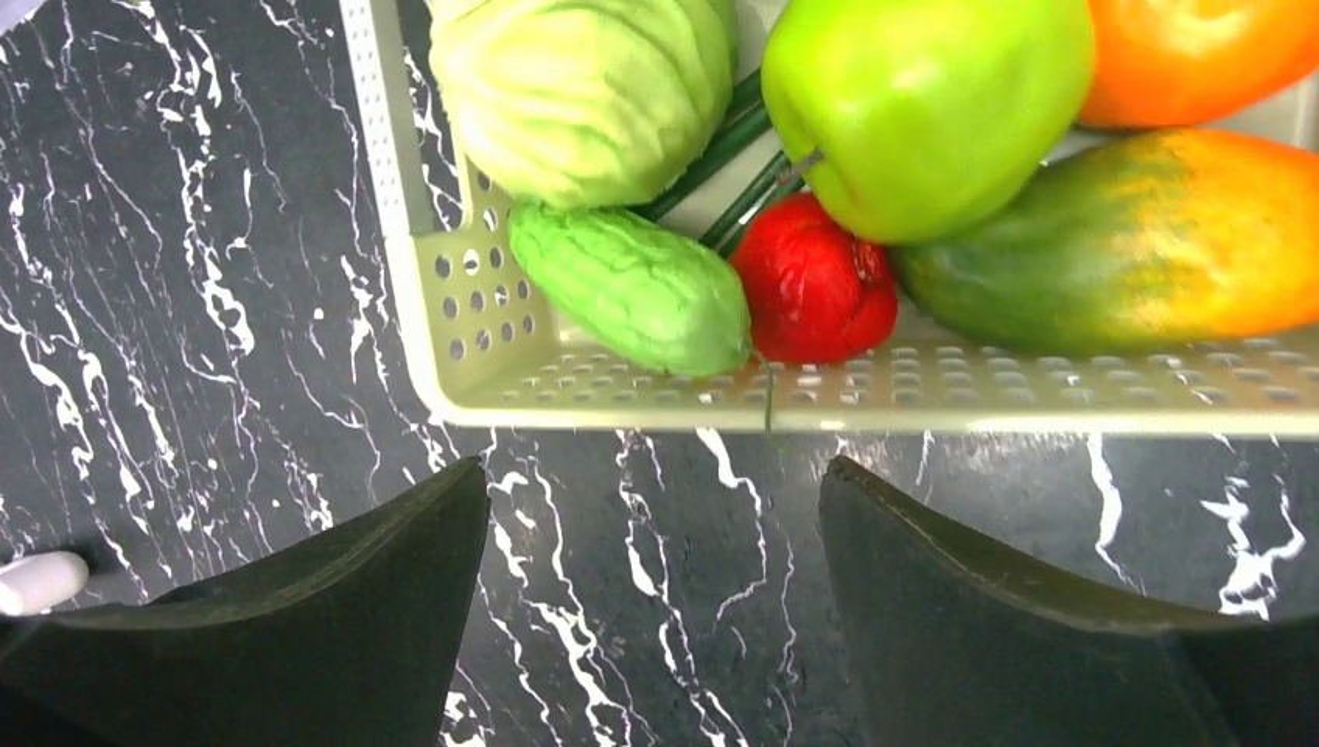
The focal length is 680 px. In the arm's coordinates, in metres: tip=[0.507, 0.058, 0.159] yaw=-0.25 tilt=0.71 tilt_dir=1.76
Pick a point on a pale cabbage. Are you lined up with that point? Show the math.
Pale cabbage: pixel (574, 87)
Spot straight below the gripper: (724, 393)
Offset right in the image ≈ -0.039 m
Offset up in the image ≈ 0.087 m
Image right, in the arm's axes = (cos(yaw), sin(yaw)) = (cos(-0.25), sin(-0.25)) = (0.969, -0.247)
Image up, in the arm's axes = (-sin(yaw), cos(yaw)) = (0.247, 0.969)
Move = offset right · image right + offset up · image up = -0.039 · (0.969, -0.247) + 0.087 · (0.247, 0.969) = (-0.016, 0.094) m
Target = tip + move = (0.507, 0.058) + (-0.016, 0.094) = (0.491, 0.152) m
Distance to move = √((-0.016)² + 0.094²) = 0.095 m
Lined up (within 0.02 m)? 0.095 ≥ 0.02, so no
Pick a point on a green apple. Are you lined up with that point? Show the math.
Green apple: pixel (918, 101)
Spot straight below the gripper: (724, 393)
Offset right in the image ≈ 0.049 m
Offset up in the image ≈ 0.080 m
Image right, in the arm's axes = (cos(yaw), sin(yaw)) = (cos(-0.25), sin(-0.25)) = (0.969, -0.247)
Image up, in the arm's axes = (-sin(yaw), cos(yaw)) = (0.247, 0.969)
Move = offset right · image right + offset up · image up = 0.049 · (0.969, -0.247) + 0.080 · (0.247, 0.969) = (0.067, 0.065) m
Target = tip + move = (0.507, 0.058) + (0.067, 0.065) = (0.574, 0.123) m
Distance to move = √(0.067² + 0.065²) = 0.093 m
Lined up (within 0.02 m)? 0.093 ≥ 0.02, so no
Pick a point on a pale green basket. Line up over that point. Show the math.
Pale green basket: pixel (468, 343)
Spot straight below the gripper: (724, 393)
Offset right in the image ≈ -0.099 m
Offset up in the image ≈ 0.009 m
Image right, in the arm's axes = (cos(yaw), sin(yaw)) = (cos(-0.25), sin(-0.25)) = (0.969, -0.247)
Image up, in the arm's axes = (-sin(yaw), cos(yaw)) = (0.247, 0.969)
Move = offset right · image right + offset up · image up = -0.099 · (0.969, -0.247) + 0.009 · (0.247, 0.969) = (-0.094, 0.033) m
Target = tip + move = (0.507, 0.058) + (-0.094, 0.033) = (0.413, 0.091) m
Distance to move = √((-0.094)² + 0.033²) = 0.100 m
Already lined up (within 0.02 m)? 0.100 ≥ 0.02, so no
